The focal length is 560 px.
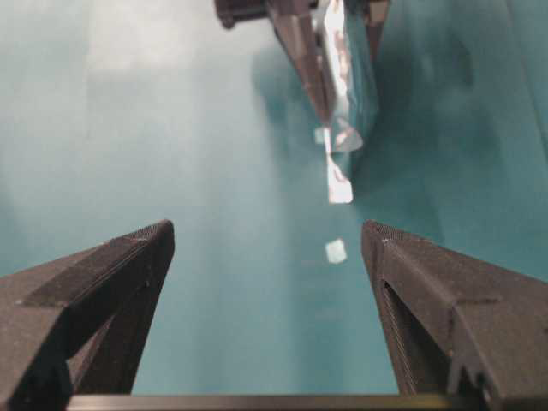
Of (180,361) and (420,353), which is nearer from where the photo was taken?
(420,353)

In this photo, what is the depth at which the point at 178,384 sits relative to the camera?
0.366 meters

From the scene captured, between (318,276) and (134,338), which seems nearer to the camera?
(134,338)

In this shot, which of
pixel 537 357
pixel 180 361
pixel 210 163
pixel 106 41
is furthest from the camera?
pixel 106 41

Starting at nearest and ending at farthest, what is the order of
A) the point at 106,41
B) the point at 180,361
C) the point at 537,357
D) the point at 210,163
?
the point at 537,357 → the point at 180,361 → the point at 210,163 → the point at 106,41

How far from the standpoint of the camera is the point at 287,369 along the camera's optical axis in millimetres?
362

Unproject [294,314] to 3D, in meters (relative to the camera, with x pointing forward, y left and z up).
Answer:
(0.373, -0.016, -0.068)

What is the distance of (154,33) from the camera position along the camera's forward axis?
1.496 feet

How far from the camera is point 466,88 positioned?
41.2 centimetres

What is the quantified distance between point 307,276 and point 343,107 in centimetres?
13.3

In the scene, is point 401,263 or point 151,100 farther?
point 151,100

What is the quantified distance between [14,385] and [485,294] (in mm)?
74

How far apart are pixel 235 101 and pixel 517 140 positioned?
0.682 feet

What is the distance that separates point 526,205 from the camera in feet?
1.246

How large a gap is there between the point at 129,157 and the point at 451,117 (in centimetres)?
24.1

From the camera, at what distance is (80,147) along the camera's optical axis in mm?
430

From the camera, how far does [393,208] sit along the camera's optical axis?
1.276ft

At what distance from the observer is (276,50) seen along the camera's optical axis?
1.440 ft

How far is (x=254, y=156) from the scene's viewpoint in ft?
1.354

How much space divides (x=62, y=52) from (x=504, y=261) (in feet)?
1.241

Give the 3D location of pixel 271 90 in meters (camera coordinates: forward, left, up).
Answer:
(0.428, 0.000, 0.095)

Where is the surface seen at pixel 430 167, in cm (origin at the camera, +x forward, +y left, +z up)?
(39.6, -11.4, 3.3)

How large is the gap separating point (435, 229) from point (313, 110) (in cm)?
12.5
